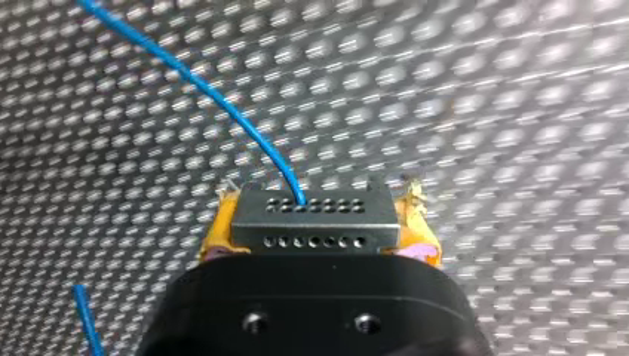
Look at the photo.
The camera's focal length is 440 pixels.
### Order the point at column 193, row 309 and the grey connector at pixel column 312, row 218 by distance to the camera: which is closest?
The point at column 193, row 309

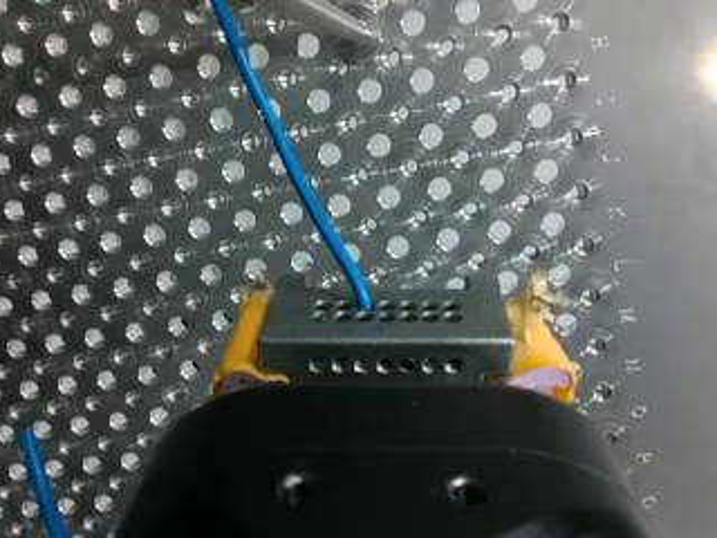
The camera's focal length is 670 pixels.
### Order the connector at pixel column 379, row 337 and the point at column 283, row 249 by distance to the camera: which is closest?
The connector at pixel column 379, row 337

